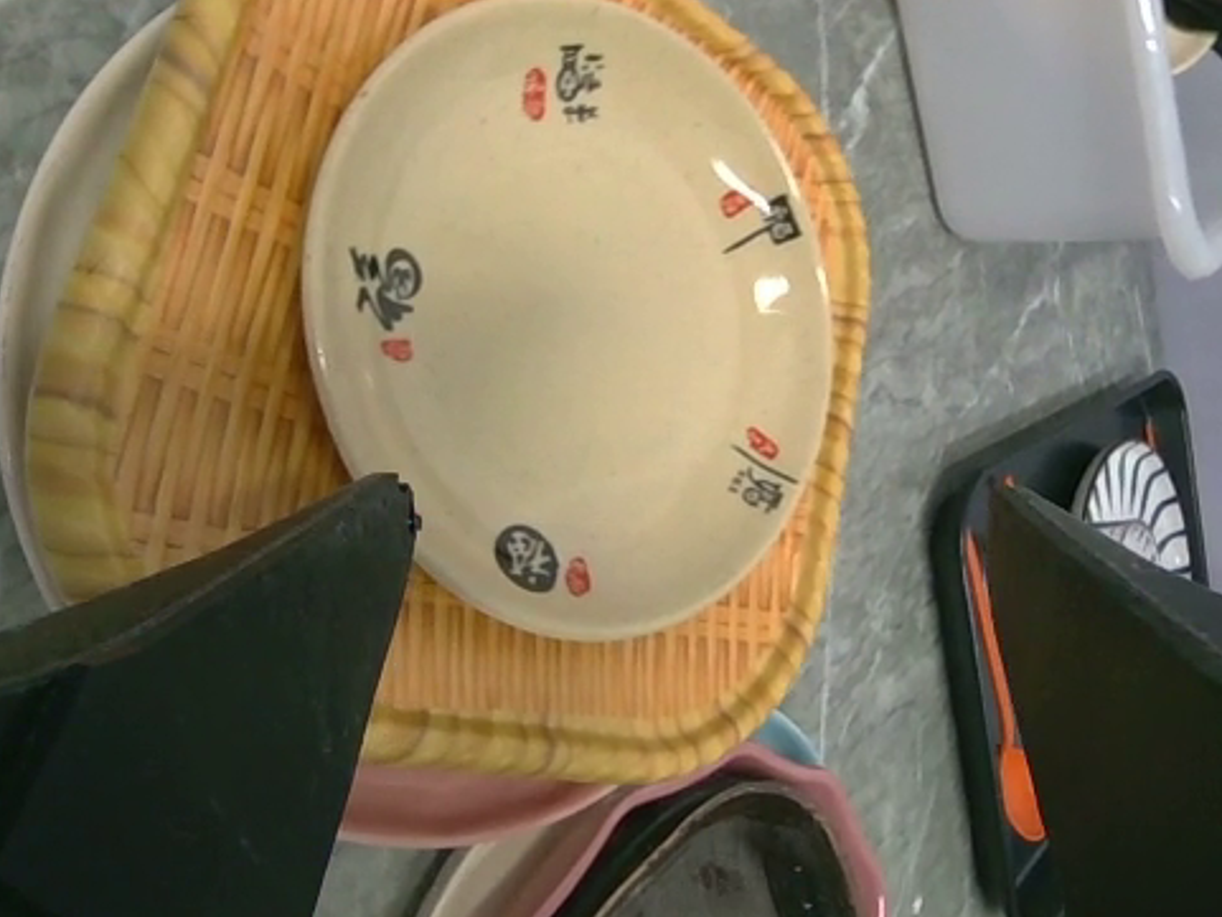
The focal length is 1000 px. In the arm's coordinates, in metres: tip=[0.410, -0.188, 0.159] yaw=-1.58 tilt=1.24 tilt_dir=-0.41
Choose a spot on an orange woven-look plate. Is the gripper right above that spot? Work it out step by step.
Orange woven-look plate: pixel (176, 435)
Where the gripper would land: (274, 522)
Gap right in the picture ≈ -0.046 m
Gap up in the picture ≈ 0.013 m
Picture right, in the arm's axes = (cos(yaw), sin(yaw)) = (cos(-1.58), sin(-1.58)) = (-0.009, -1.000)
Picture up, in the arm's axes = (-sin(yaw), cos(yaw)) = (1.000, -0.009)
Move = gap right * picture right + gap up * picture up = -0.046 * (-0.009, -1.000) + 0.013 * (1.000, -0.009) = (0.013, 0.046) m
Target = tip + move = (0.410, -0.188) + (0.013, 0.046) = (0.423, -0.142) m
Length of the move = sqrt(0.013^2 + 0.046^2) = 0.048 m
Lined up (within 0.02 m)? 0.048 >= 0.02, so no
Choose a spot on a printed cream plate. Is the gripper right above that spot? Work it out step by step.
Printed cream plate: pixel (567, 301)
Where the gripper would land: (274, 522)
Gap right in the picture ≈ 0.037 m
Gap up in the picture ≈ 0.053 m
Picture right, in the arm's axes = (cos(yaw), sin(yaw)) = (cos(-1.58), sin(-1.58)) = (-0.009, -1.000)
Picture up, in the arm's axes = (-sin(yaw), cos(yaw)) = (1.000, -0.009)
Move = gap right * picture right + gap up * picture up = 0.037 * (-0.009, -1.000) + 0.053 * (1.000, -0.009) = (0.053, -0.037) m
Target = tip + move = (0.410, -0.188) + (0.053, -0.037) = (0.463, -0.225) m
Length of the move = sqrt(0.053^2 + (-0.037)^2) = 0.065 m
Lined up (within 0.02 m)? 0.065 >= 0.02, so no
